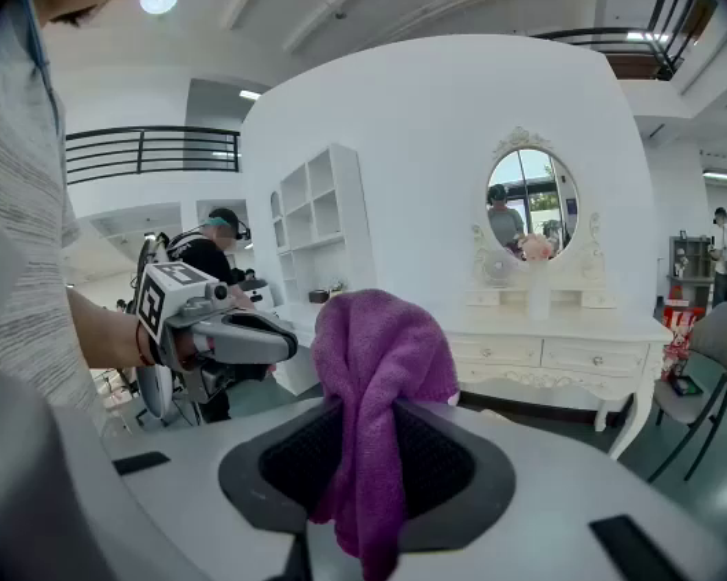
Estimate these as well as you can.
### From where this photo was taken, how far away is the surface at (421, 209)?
119.9 centimeters

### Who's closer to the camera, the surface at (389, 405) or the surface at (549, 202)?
the surface at (389, 405)

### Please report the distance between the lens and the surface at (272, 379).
210.7 centimeters

